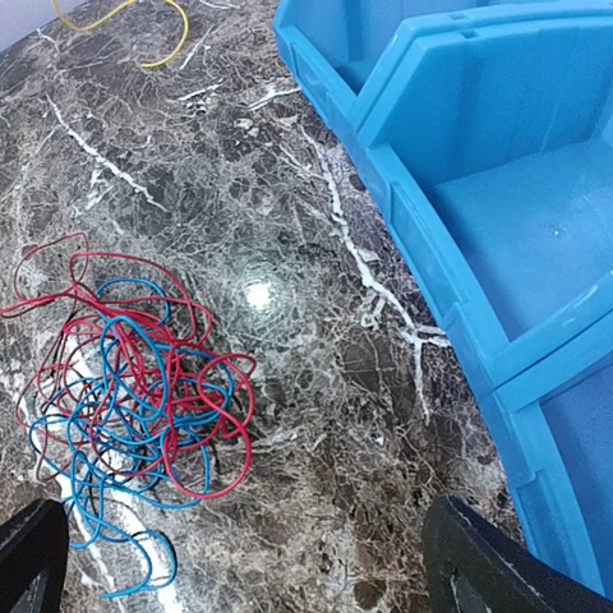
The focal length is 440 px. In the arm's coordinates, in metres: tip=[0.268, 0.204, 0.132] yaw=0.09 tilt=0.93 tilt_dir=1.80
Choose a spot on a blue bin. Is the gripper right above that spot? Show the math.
Blue bin: at (511, 217)
Where the gripper would land: (291, 519)
Gap right in the image ~ 0.152 m
Gap up in the image ~ 0.164 m
Image right, in the arm's axes = (cos(yaw), sin(yaw)) = (cos(0.09), sin(0.09)) = (0.996, 0.090)
Image up, in the arm's axes = (-sin(yaw), cos(yaw)) = (-0.090, 0.996)
Move = gap right * image right + gap up * image up = 0.152 * (0.996, 0.090) + 0.164 * (-0.090, 0.996) = (0.137, 0.177) m
Target = tip + move = (0.268, 0.204) + (0.137, 0.177) = (0.405, 0.381) m
Length of the move = sqrt(0.137**2 + 0.177**2) = 0.224 m
Lined up (within 0.02 m)? 0.224 >= 0.02, so no
